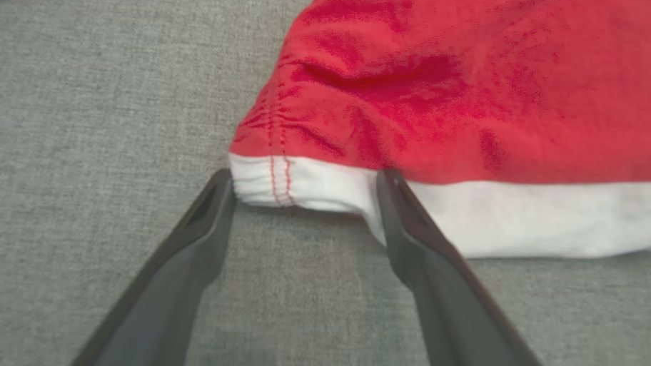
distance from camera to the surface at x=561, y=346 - 5 inches.
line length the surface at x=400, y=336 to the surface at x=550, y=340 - 2 inches.
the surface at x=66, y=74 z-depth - 4 inches.
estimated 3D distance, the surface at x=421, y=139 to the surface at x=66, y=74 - 5 inches.
